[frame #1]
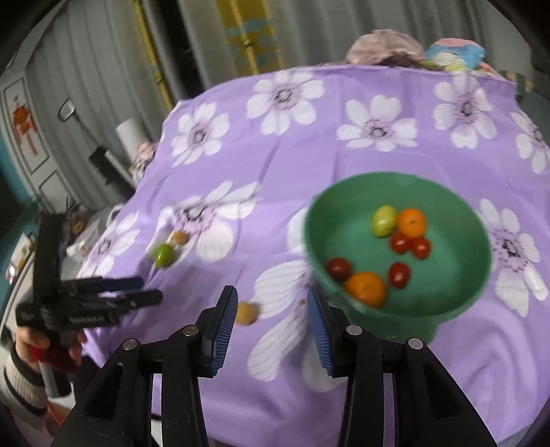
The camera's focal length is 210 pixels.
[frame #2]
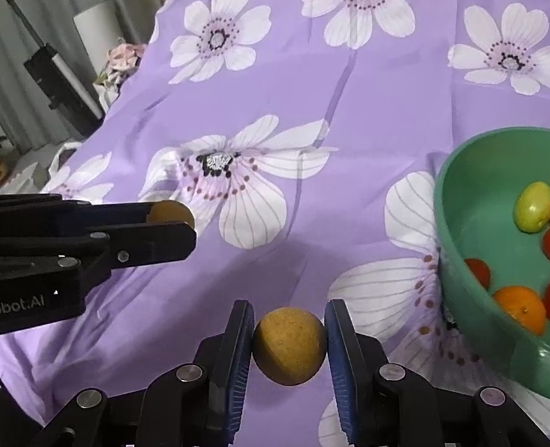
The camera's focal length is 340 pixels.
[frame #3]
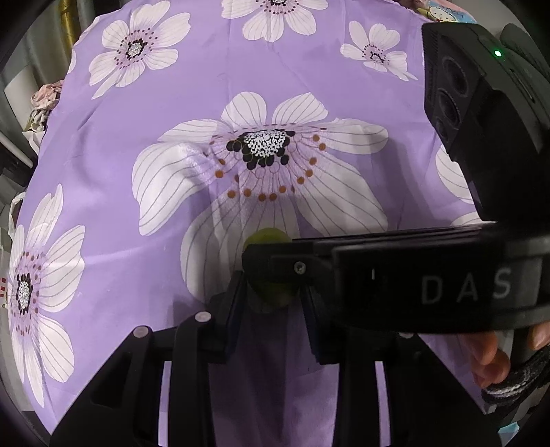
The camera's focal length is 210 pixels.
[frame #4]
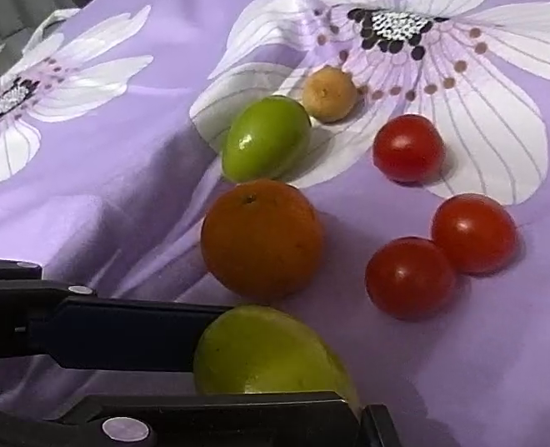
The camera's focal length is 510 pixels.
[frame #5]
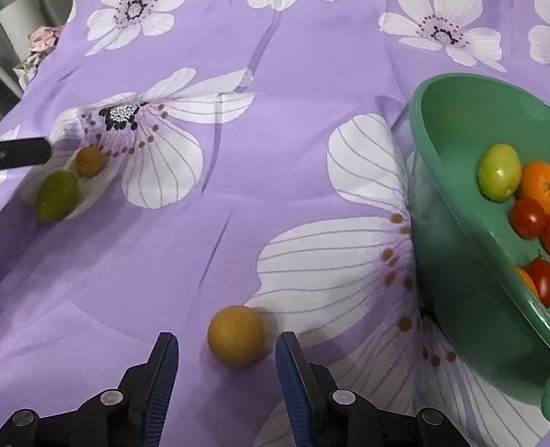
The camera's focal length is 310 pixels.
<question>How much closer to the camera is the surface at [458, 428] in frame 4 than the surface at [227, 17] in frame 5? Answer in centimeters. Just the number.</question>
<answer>31.9</answer>
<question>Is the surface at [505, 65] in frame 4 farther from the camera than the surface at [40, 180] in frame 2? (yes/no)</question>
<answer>no</answer>
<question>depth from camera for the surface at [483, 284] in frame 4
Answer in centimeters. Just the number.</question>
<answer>16.6</answer>
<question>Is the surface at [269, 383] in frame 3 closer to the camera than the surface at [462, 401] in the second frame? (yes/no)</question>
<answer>no</answer>
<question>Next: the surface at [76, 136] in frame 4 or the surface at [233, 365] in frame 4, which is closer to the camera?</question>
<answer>surface at [233, 365] in frame 4</answer>
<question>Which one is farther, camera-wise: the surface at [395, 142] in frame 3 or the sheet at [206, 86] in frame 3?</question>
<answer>sheet at [206, 86] in frame 3</answer>
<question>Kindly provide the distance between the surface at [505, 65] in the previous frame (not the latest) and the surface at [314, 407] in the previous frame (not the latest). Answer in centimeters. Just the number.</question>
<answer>20.0</answer>
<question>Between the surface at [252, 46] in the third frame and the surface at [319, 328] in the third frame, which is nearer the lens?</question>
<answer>surface at [319, 328] in the third frame</answer>
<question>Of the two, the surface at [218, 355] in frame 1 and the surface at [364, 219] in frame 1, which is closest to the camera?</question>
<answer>surface at [218, 355] in frame 1</answer>
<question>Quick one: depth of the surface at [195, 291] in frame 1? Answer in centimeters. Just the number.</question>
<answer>27.5</answer>
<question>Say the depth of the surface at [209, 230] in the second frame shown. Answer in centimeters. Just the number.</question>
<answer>32.7</answer>
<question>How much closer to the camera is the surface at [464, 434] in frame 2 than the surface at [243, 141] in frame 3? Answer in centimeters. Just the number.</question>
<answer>8.8</answer>
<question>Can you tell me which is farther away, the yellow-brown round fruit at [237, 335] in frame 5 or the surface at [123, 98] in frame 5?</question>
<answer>surface at [123, 98] in frame 5</answer>
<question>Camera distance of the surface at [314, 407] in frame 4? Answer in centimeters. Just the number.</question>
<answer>8.6</answer>
